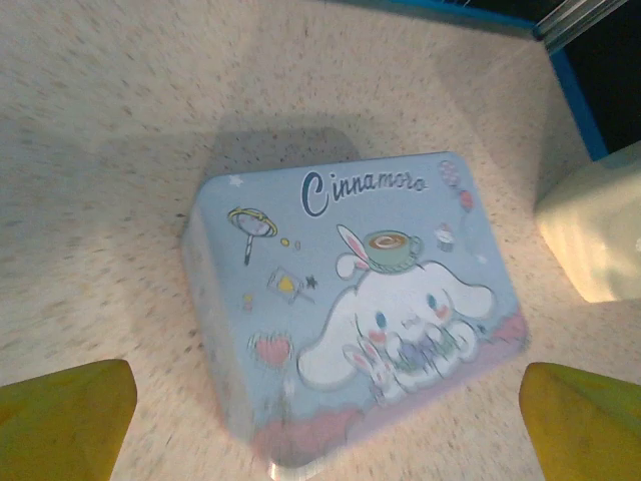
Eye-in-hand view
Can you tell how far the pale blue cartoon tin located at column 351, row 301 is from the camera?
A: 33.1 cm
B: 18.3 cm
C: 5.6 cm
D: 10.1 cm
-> B: 18.3 cm
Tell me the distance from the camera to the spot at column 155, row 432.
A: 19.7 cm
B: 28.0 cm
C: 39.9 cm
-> A: 19.7 cm
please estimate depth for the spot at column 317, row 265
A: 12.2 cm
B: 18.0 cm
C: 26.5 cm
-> B: 18.0 cm
